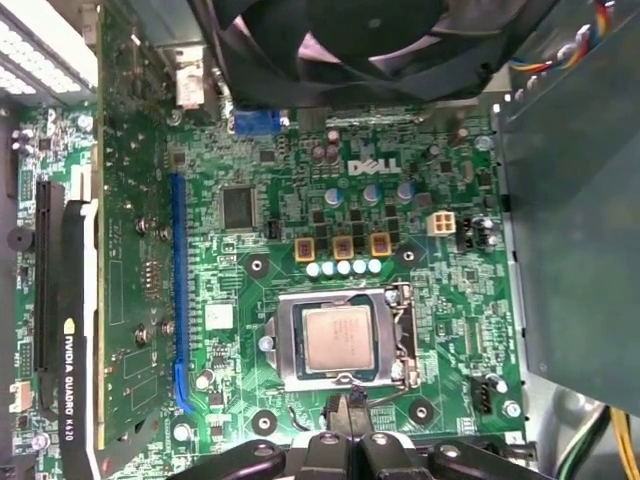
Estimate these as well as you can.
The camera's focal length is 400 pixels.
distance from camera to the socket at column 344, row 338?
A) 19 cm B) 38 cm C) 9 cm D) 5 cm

A

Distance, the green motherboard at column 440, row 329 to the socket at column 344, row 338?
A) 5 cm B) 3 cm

A

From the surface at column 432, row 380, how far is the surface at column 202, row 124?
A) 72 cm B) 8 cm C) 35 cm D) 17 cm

D

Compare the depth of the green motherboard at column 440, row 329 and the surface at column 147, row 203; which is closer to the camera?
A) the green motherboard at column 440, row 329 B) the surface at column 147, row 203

B

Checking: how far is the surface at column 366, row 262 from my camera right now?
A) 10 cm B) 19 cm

B

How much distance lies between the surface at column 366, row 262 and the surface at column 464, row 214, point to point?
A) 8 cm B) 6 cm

B

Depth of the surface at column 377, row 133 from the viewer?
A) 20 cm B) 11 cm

A

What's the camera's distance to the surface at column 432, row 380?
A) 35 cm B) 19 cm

B

